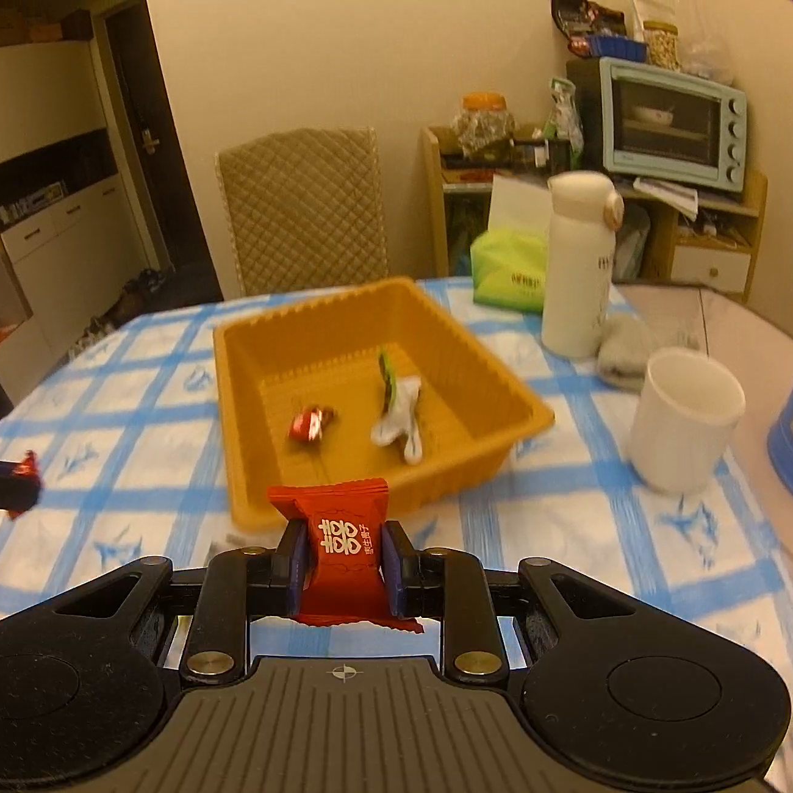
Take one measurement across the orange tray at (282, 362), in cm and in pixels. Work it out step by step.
Real size ≈ 22.0 cm
Edges: (223, 440), (506, 368)
Size in pixels = √((506 − 223)² + (440 − 368)²) = 292 px
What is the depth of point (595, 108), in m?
0.789
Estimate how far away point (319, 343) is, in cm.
48.8
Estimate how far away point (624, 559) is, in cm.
26.1
